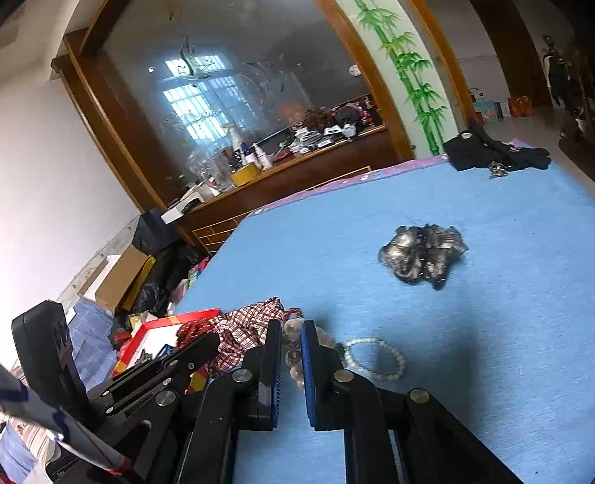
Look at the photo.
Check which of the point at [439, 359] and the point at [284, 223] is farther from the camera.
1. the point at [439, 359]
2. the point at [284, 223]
2. the point at [284, 223]
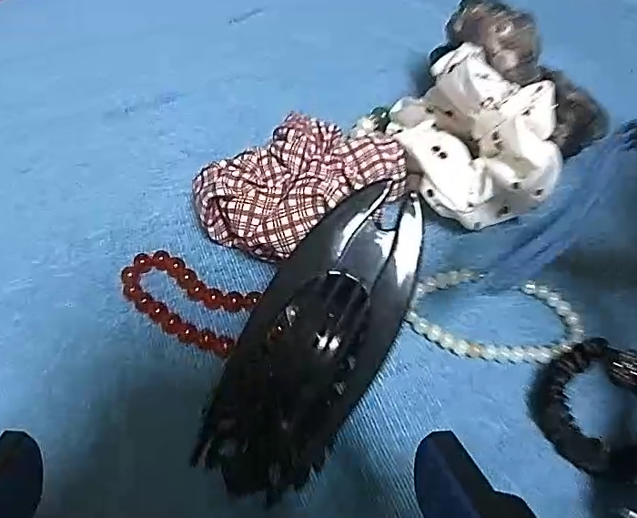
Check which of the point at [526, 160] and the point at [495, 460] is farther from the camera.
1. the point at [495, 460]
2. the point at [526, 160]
2. the point at [526, 160]
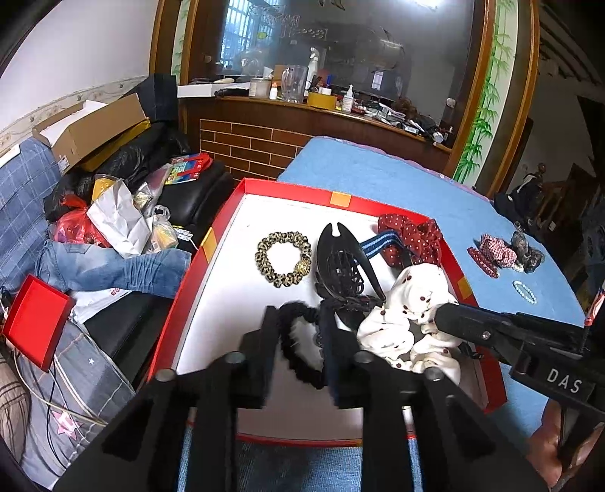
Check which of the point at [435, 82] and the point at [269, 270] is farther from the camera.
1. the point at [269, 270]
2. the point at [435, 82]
2. the point at [435, 82]
